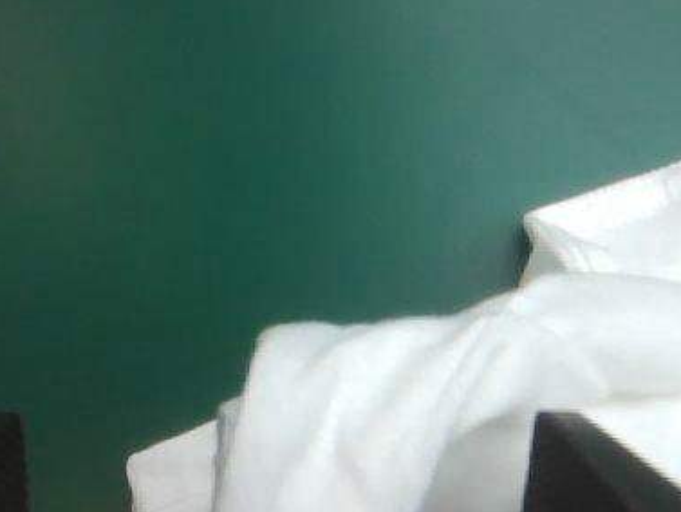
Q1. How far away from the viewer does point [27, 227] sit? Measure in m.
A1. 0.257 m

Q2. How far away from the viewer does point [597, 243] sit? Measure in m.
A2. 0.230 m

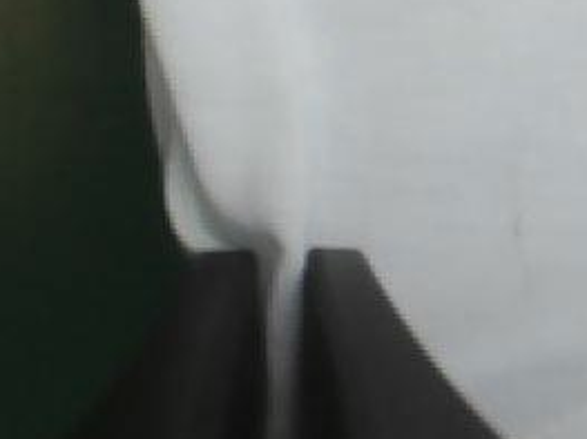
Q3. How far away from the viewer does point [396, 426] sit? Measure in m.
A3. 0.085 m

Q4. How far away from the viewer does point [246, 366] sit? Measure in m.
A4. 0.103 m

